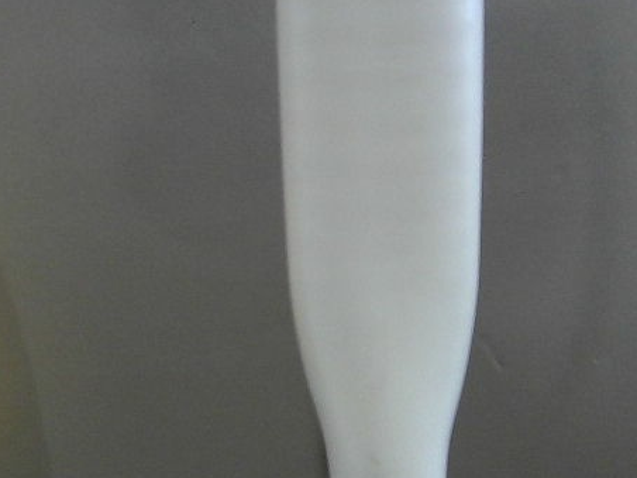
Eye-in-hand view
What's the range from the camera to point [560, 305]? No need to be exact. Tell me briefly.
It's 0.30 metres away.

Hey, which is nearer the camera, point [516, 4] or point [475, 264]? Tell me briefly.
Point [475, 264] is the nearer one.

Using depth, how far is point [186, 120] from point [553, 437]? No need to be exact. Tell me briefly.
Roughly 0.23 metres.

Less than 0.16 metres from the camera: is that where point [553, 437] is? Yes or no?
No.

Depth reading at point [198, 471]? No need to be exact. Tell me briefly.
The camera is 0.33 metres from point [198, 471].

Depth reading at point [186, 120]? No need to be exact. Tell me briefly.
0.31 metres from the camera.

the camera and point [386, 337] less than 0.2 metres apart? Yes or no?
Yes.

